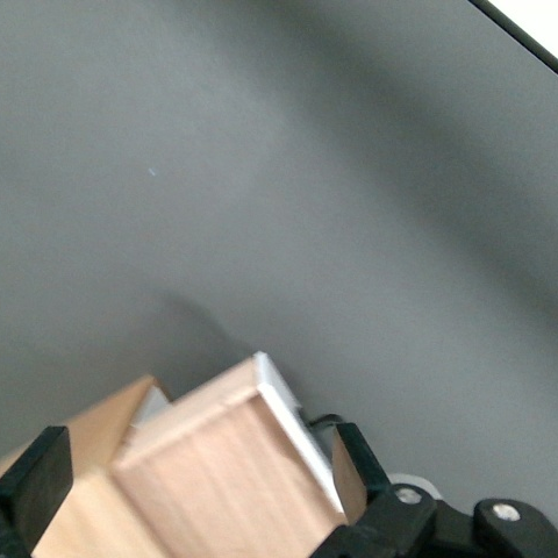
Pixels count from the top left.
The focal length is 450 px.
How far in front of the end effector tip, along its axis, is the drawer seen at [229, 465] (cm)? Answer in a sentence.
The along-axis distance from the fingertips to the drawer seen at [229, 465] works out to 28 cm.
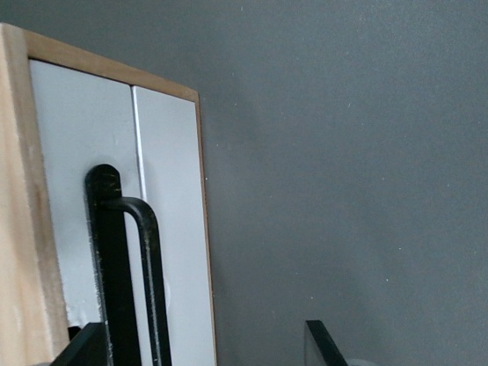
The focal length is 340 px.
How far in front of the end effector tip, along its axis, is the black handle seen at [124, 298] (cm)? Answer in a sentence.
The along-axis distance from the fingertips to the black handle seen at [124, 298] works out to 6 cm.
